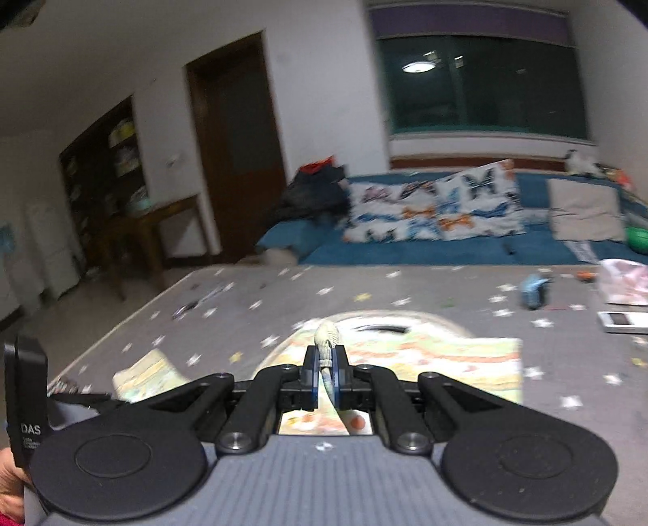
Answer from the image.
From where the camera sits, does point <342, 295> lie nearer than the brown door at <239, 141>?
(A) Yes
(B) No
(A) Yes
From where this photo was taken, how far away is point <432, 131>?
(A) 12.4ft
(B) 7.7ft
(C) 20.0ft
(B) 7.7ft
So how far away from us is point <167, 197> in this picture?
(A) 4.2ft
(B) 8.9ft
(C) 2.0ft
(D) 19.1ft
(B) 8.9ft
The brown door at <239, 141> from point <432, 131>, distance?
(A) 3.0ft
(B) 1.6ft
(C) 10.4ft
(D) 5.6ft
(D) 5.6ft
Nearer to camera: point <231, 72>, or point <184, 152>?
(A) point <184, 152>
(B) point <231, 72>
(B) point <231, 72>
